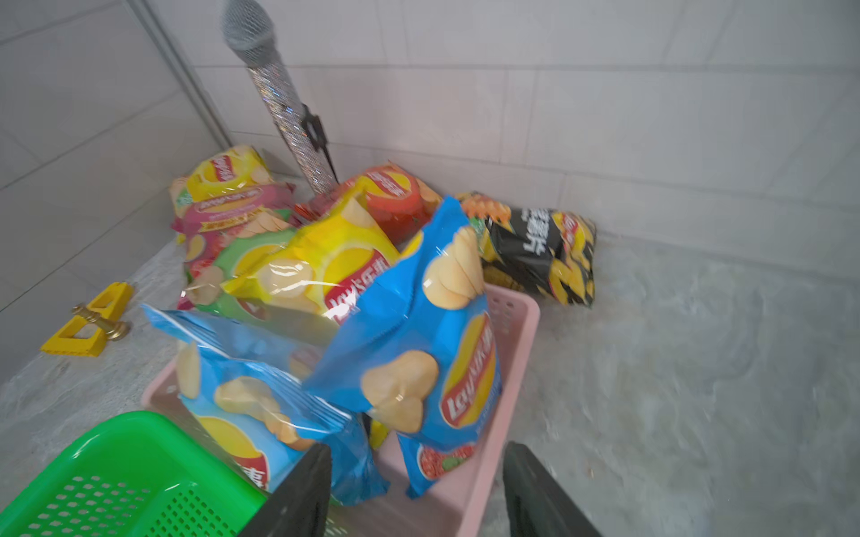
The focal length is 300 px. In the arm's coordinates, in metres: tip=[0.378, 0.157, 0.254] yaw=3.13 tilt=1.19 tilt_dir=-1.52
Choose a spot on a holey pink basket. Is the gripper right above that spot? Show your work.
Holey pink basket: at (446, 513)
Spot straight below the gripper: (460, 529)
Error right in the picture ≈ -0.012 m
Error up in the picture ≈ 0.012 m
Picture right, in the arm's axes = (cos(yaw), sin(yaw)) = (cos(3.13), sin(3.13)) = (-1.000, 0.012)
Picture up, in the arm's axes = (-sin(yaw), cos(yaw)) = (-0.012, -1.000)
Move = error right · picture right + error up · picture up = -0.012 · (-1.000, 0.012) + 0.012 · (-0.012, -1.000) = (0.012, -0.012) m
New position = tip + move = (0.378, 0.157) + (0.012, -0.012) = (0.390, 0.145) m
Distance to move = √(0.012² + (-0.012)²) = 0.017 m
Lined up (within 0.02 m)? 0.017 < 0.02, so yes
